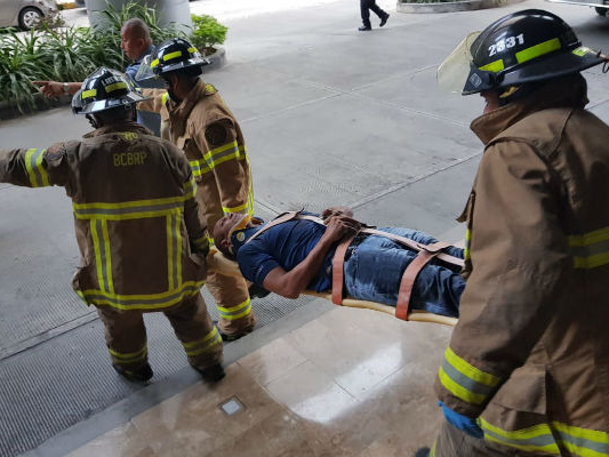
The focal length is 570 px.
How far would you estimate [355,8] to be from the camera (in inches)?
589

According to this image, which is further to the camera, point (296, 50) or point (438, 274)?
point (296, 50)

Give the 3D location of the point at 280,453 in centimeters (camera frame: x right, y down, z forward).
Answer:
(-12, 108, 273)

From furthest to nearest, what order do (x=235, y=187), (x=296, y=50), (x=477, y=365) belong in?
(x=296, y=50), (x=235, y=187), (x=477, y=365)

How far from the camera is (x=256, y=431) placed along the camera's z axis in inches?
113

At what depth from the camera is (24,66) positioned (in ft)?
27.8

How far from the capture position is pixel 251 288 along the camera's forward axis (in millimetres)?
3009

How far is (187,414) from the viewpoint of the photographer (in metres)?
3.00

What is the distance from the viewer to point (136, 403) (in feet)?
10.3

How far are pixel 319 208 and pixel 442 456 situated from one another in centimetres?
339

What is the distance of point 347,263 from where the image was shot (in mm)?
2564

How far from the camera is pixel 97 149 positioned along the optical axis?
2672mm

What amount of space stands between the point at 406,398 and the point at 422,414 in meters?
0.13

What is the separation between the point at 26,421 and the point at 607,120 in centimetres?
661

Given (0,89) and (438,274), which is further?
(0,89)

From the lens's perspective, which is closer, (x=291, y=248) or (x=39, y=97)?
(x=291, y=248)

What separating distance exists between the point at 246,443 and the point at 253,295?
75 cm

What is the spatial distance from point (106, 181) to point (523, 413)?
6.63 feet

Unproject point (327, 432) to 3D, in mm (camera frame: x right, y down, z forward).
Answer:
(112, 1010, 2829)

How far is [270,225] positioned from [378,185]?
2901mm

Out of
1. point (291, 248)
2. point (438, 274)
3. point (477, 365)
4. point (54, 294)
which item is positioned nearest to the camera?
point (477, 365)

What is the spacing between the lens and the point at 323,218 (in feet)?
9.41

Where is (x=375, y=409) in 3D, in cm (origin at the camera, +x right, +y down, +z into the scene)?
(36, 93, 294)
